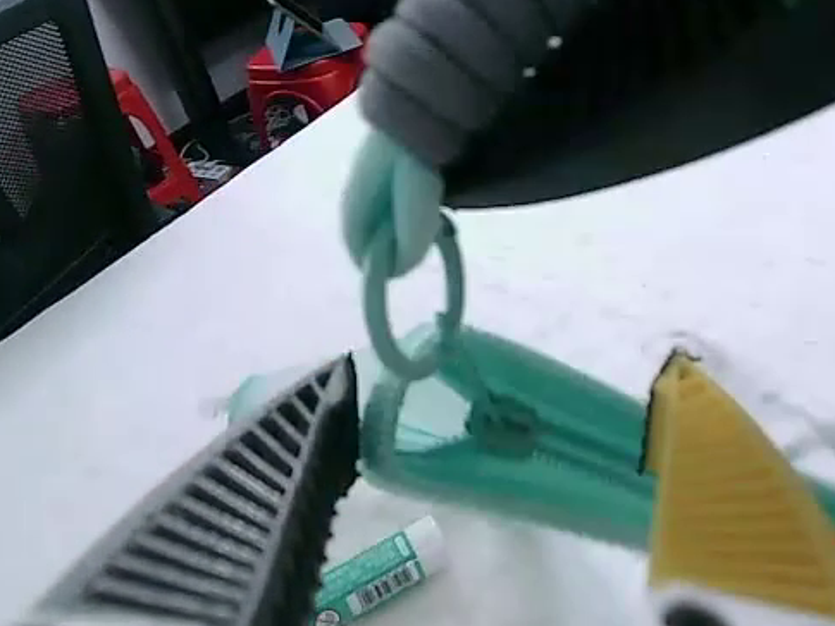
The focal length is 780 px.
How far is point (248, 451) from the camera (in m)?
0.104
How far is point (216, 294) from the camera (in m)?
0.500
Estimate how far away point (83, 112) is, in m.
0.651
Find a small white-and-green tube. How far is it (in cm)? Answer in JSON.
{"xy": [371, 583], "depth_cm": 29.9}
